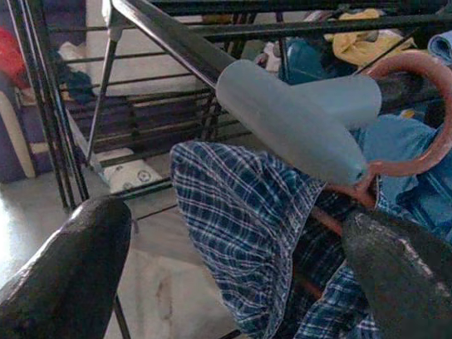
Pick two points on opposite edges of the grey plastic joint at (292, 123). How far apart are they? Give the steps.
Physical span ≈ 2.2 cm
Edge pixels: (273, 149), (311, 101)
Span in the image = √((311 - 273)² + (149 - 101)²) = 61 px
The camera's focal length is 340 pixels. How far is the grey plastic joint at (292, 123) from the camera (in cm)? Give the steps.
Distance from the camera = focal length × physical span / span in the image = 340 × 2.2 / 61 = 12.3 cm
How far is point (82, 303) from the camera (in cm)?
6.8
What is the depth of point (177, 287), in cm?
105.2
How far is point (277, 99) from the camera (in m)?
0.124
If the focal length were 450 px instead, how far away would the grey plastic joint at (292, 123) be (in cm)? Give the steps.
Distance from the camera = focal length × physical span / span in the image = 450 × 2.2 / 61 = 16.2 cm
